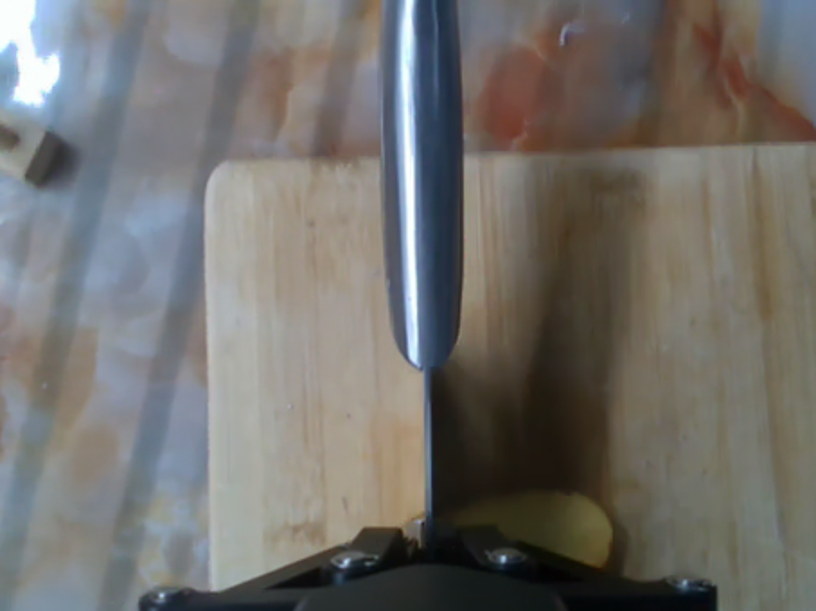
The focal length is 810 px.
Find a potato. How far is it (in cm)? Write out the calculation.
Pixel: (550, 520)
Opposite edges: (484, 500), (612, 537)
Apparent size = √((612 - 484)² + (537 - 500)²) = 133 px
Physical size ≈ 4.5 cm
Depth = focal length · physical size / apparent size = 810 · 4.5 / 133 = 27.4 cm
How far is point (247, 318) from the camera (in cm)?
27.7
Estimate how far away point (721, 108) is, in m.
0.31
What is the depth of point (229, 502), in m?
0.27
